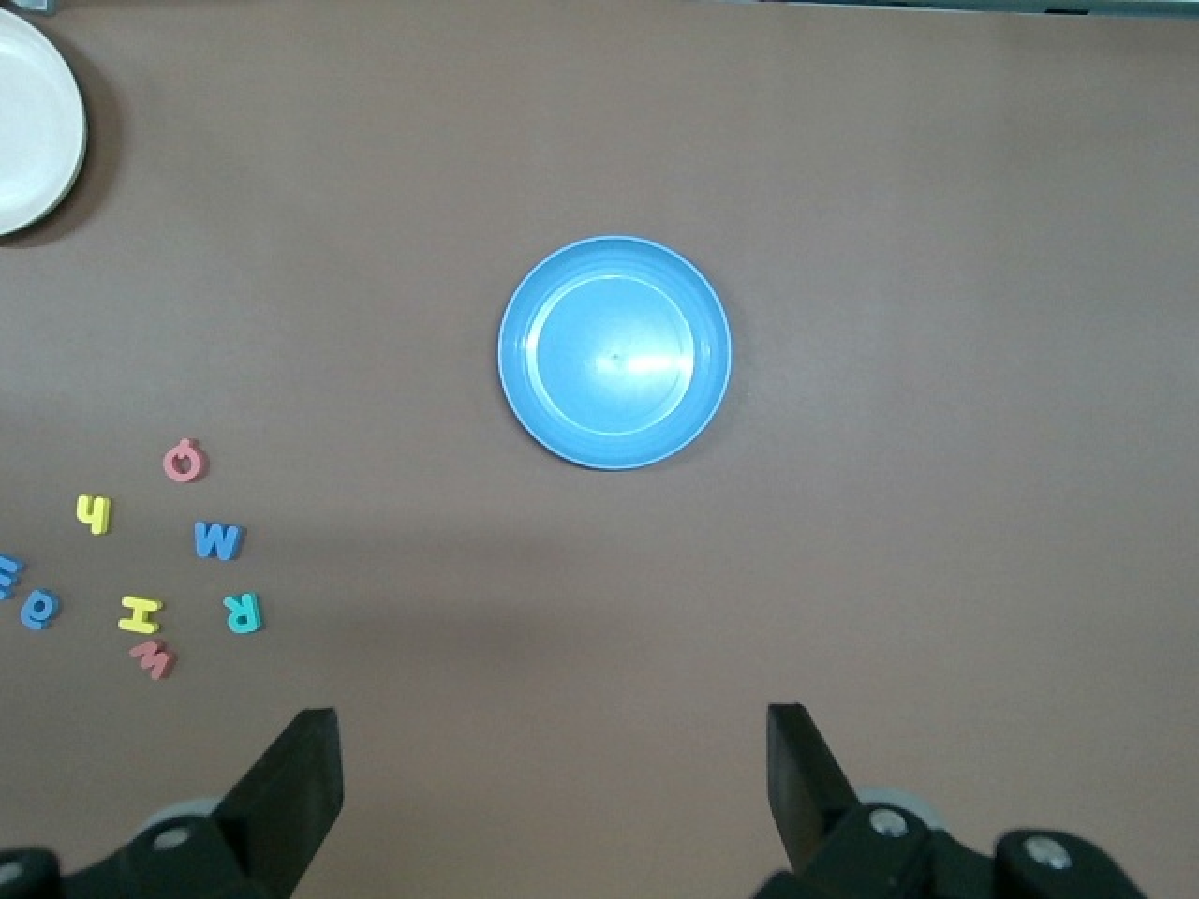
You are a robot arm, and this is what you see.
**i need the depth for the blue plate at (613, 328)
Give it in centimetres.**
63.4

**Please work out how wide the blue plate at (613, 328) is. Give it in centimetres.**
19.8

